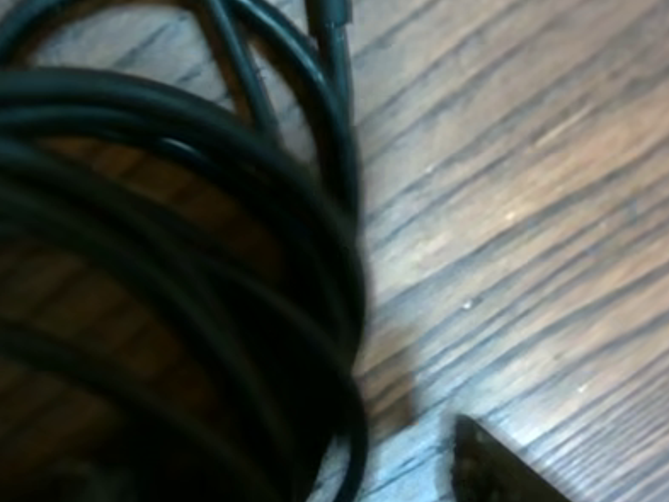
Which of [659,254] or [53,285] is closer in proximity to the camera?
[53,285]

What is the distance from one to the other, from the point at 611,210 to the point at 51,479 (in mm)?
114

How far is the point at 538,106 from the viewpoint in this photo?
10.2cm

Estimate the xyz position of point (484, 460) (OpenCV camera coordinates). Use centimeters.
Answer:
(2.0, 2.9, 7.7)

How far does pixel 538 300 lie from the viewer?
0.355 ft

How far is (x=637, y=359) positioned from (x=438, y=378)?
43 mm

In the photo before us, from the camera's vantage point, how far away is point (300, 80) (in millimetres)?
92

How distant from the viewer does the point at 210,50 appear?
8.9 cm

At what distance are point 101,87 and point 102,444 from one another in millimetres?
61

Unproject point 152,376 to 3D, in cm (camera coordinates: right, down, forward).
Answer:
(-3.2, 2.2, 9.5)

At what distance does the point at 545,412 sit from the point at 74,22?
0.111 m

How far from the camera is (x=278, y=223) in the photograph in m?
0.091

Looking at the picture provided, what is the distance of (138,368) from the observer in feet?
0.310

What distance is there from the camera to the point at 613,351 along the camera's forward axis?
113 mm

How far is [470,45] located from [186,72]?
49 mm

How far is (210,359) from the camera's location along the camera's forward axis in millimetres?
85

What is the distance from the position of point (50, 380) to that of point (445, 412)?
7.2 centimetres

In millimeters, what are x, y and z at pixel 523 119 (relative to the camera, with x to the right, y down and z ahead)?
(34, -24, 101)

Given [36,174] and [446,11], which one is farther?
[446,11]

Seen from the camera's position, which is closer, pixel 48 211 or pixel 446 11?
pixel 48 211

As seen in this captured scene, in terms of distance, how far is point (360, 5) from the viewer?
9.2 centimetres
